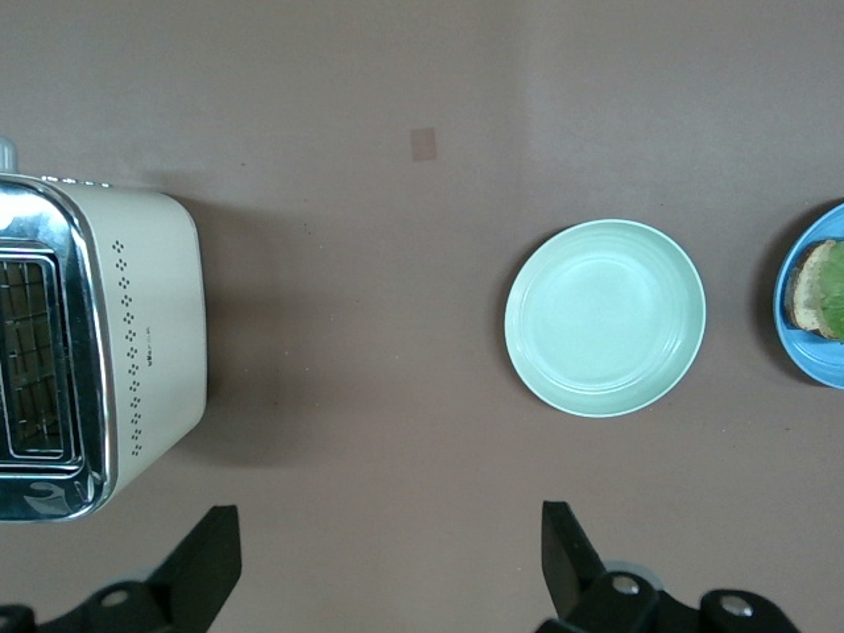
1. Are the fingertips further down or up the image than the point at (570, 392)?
In the image, the fingertips appear further down.
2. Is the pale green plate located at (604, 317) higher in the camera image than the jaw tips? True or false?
True.
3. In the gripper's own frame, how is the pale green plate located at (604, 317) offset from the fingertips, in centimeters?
The hand-frame displacement from the fingertips to the pale green plate located at (604, 317) is 19.0 cm to the right, 3.6 cm up and 35.7 cm forward.
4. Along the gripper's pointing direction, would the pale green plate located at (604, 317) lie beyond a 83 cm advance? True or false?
false
